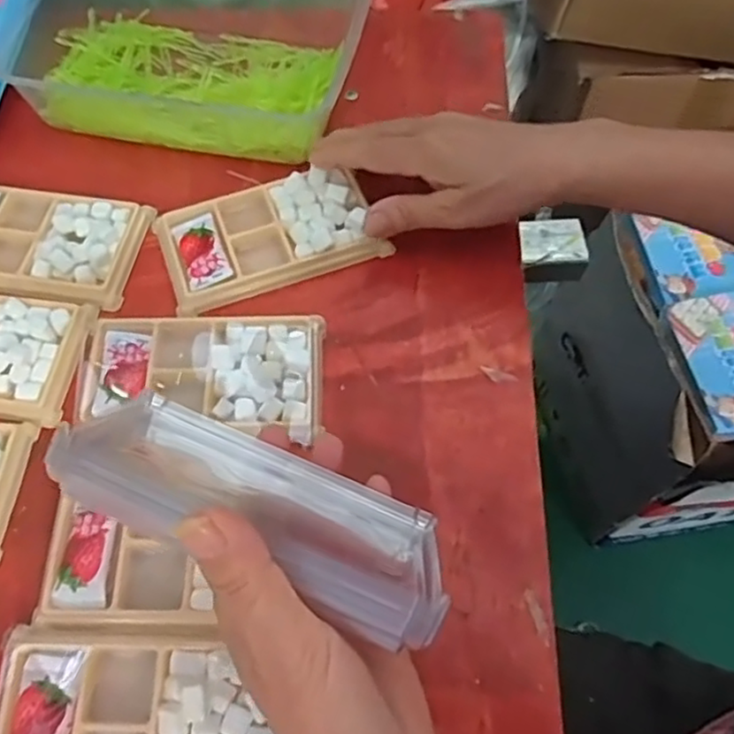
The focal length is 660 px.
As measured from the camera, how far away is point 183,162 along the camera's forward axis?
44.7 cm

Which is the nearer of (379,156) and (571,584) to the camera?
(379,156)

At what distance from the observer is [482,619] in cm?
32.3

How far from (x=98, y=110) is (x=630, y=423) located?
2.394 feet

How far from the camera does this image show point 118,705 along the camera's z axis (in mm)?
296

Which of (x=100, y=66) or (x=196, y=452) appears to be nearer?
(x=196, y=452)

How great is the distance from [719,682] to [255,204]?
16.39 inches

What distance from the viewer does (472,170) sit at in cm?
36.5

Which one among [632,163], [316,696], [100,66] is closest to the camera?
[316,696]

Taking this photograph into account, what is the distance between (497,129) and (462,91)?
12.8 cm

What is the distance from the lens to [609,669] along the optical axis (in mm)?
401

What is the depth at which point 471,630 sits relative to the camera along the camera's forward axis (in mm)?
321

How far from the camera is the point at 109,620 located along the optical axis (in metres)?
0.303

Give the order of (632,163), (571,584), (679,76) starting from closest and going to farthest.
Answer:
(632,163) < (679,76) < (571,584)

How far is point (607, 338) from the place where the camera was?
2.903 feet

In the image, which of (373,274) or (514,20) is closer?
(373,274)

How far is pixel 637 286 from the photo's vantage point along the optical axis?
28.91 inches

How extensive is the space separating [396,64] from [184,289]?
0.251 meters

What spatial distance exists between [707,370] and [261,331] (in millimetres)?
499

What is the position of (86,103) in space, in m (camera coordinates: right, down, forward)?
(-0.187, -0.176, 0.417)

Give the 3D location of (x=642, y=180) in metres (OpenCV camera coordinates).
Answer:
(0.141, -0.097, 0.352)

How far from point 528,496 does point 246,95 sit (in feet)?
1.028

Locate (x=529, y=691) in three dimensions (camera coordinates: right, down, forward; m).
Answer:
(0.072, 0.146, 0.308)
